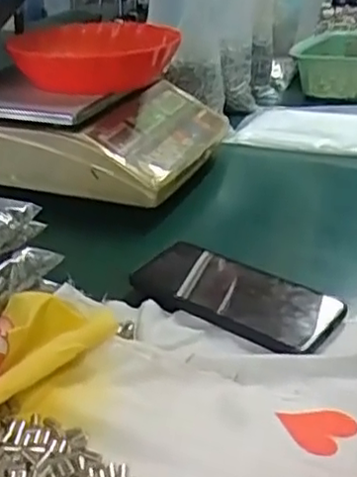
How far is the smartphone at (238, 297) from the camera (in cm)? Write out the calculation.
Opposite edges: (143, 264), (329, 335)
Actual size across the line of sight ≈ 16.1 cm
Size in pixels = √((329 − 143)² + (335 − 264)²) = 199 px
Focal length ≈ 650 px
Depth = focal length × actual size / size in pixels = 650 × 16.1 / 199 = 52.6 cm
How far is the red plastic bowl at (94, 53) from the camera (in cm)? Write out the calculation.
Opposite edges: (5, 47), (181, 36)
Actual size across the line of sight ≈ 21.7 cm
Size in pixels = √((181 − 5)² + (47 − 36)²) = 176 px
Depth = focal length × actual size / size in pixels = 650 × 21.7 / 176 = 80.1 cm
